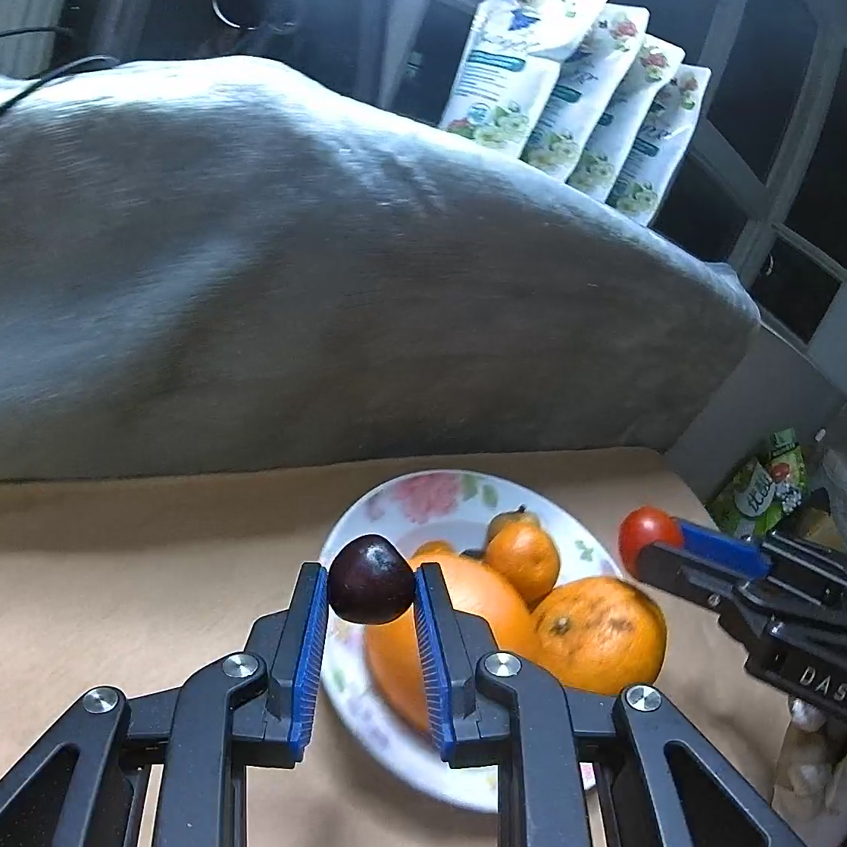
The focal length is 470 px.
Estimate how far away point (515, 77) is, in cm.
27.5
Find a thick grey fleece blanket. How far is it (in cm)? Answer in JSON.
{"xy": [197, 267], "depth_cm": 14.5}
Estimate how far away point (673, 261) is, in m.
0.237
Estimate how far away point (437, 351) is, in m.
0.218
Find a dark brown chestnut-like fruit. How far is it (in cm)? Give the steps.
Position in the image: (370, 574)
Endpoints: (340, 550), (396, 617)
Span in pixels = sqrt((396 - 340)**2 + (617 - 550)**2) = 87 px
Actual span ~ 2.3 cm
Depth = focal length * actual span / span in pixels = 470 * 2.3 / 87 = 12.4 cm
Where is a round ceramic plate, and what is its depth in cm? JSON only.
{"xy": [416, 509], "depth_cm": 24.1}
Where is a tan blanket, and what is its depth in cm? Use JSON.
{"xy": [37, 601], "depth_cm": 15.9}
